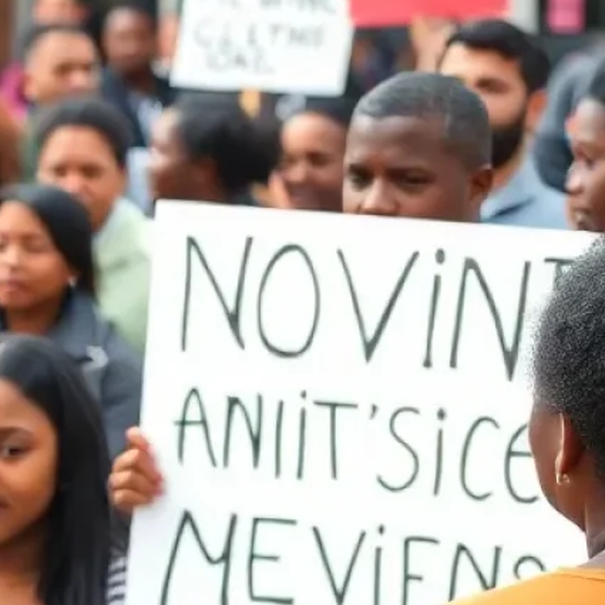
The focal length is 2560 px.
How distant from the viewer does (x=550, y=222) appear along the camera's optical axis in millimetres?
5622

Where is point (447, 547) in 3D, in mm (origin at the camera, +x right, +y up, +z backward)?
(203, -343, -3590)

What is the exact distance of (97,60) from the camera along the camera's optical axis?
10.0m

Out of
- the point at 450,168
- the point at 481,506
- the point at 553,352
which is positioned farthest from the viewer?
the point at 450,168

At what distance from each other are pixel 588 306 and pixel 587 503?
180mm

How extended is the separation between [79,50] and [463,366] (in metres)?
5.60

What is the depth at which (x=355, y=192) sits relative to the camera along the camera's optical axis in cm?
446

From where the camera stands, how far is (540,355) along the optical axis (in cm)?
235

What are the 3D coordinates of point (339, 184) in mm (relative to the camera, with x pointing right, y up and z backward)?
(87, 280, -6096)

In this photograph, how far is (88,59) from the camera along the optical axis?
912 cm

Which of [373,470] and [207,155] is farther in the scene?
[207,155]

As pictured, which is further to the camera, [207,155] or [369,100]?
[207,155]

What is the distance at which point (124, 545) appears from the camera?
4.09 metres

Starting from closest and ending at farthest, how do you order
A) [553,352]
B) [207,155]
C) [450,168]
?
[553,352] → [450,168] → [207,155]

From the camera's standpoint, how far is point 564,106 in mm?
7126

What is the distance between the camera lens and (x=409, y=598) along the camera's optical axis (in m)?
3.58

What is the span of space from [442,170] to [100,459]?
0.87 m

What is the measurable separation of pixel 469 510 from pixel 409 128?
3.28 feet

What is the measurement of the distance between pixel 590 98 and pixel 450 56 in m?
1.48

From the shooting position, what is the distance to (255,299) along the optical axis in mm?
3740

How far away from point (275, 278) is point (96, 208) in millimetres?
3099

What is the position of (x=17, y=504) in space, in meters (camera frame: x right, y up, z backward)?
(-0.43, -0.30, -3.83)
